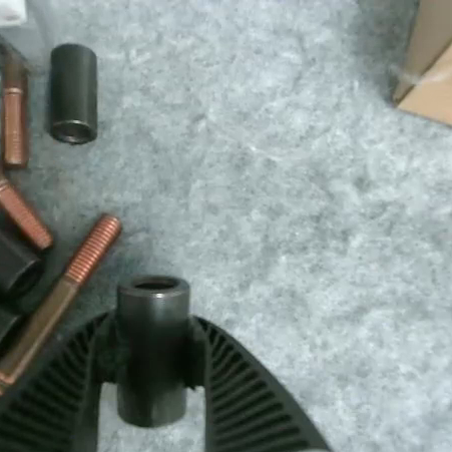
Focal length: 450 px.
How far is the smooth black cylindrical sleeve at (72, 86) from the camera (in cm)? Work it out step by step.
Physical size ≈ 3.7 cm
Edges: (72, 44), (72, 142)
Apparent size = 142 - 44 = 98 px
Depth = focal length * physical size / apparent size = 450 * 3.7 / 98 = 17.0 cm
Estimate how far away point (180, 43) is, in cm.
18.8
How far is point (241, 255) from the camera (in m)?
0.16
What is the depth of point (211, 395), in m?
0.10
